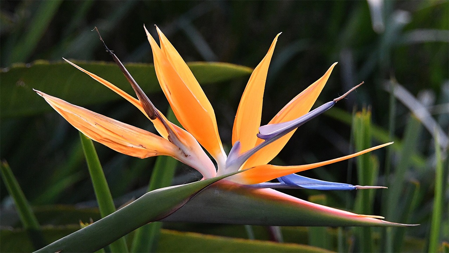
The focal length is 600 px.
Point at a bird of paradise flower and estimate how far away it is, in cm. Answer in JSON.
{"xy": [243, 153], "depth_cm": 40.3}
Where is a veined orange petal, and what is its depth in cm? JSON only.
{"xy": [285, 170], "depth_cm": 37.1}
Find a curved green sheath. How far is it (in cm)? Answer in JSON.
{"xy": [264, 209], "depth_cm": 35.5}
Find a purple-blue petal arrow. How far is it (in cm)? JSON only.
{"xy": [274, 134], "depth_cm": 37.7}
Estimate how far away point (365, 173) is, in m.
0.60
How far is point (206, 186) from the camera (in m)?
0.35
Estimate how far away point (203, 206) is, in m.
0.35
